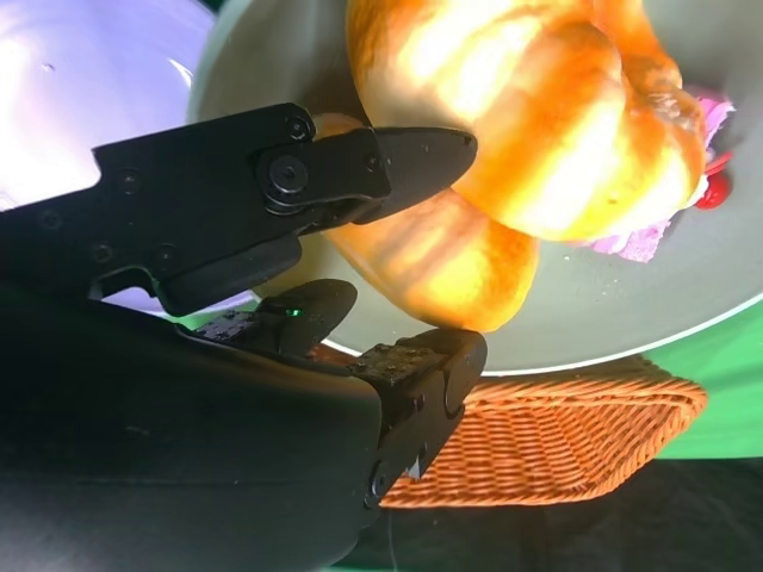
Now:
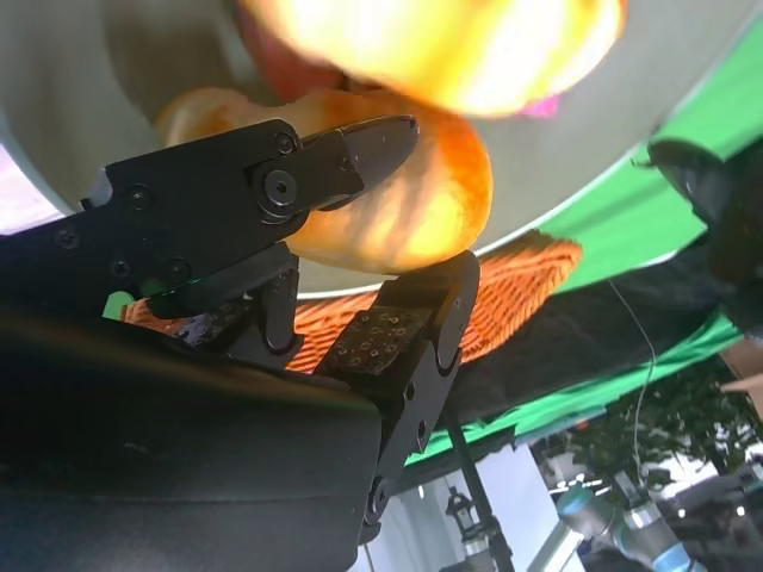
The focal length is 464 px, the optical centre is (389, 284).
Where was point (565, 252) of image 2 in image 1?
[684, 393]
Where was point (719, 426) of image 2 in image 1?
out of view
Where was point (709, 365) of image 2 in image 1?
out of view
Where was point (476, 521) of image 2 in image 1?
out of view
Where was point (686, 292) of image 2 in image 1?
out of view
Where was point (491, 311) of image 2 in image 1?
[600, 449]
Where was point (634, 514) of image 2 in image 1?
out of view
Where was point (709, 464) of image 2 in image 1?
out of view
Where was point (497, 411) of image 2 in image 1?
out of view
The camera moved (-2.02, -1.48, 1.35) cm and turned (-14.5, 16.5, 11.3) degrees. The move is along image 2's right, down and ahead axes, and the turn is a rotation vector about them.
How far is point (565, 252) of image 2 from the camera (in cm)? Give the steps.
In image 1: (684, 393)
Lens distortion: small
Corrected for the turn = (684, 393) rotated by (14.5, -16.5, -11.3) degrees = (522, 228)
Shift in x = 522 - 565 = -43 px
Pixels from centre = 522 - 389 = 133 px
Depth = (focal length * move right - pixels from centre * move ahead) / shift = (464 * (-2.02) - 133 * 1.35) / (-43) = (-937.28 - 179.55) / (-43) = -1116.83 / (-43) = 26.0 cm
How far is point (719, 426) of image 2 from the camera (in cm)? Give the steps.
In image 1: out of view, so can't triangulate
Estimated depth ≈ 372.6 cm
